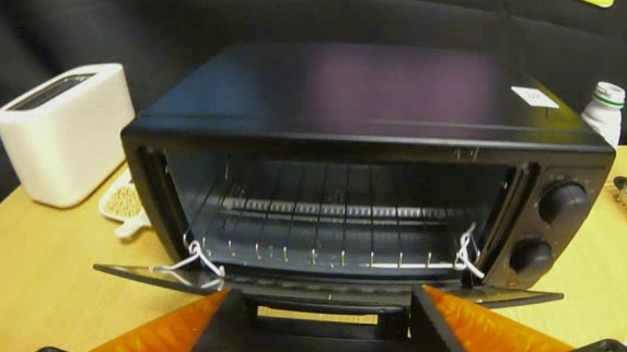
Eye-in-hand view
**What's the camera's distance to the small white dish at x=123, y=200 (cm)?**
39.7 cm.

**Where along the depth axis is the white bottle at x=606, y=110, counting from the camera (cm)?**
29.1 cm.

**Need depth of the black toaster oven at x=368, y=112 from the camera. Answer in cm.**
21.0 cm.

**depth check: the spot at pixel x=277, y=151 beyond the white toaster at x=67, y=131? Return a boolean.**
False

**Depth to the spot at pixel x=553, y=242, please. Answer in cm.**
23.4 cm.

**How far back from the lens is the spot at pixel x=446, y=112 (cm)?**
20.9 cm.

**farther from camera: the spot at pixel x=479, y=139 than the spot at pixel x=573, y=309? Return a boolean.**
False

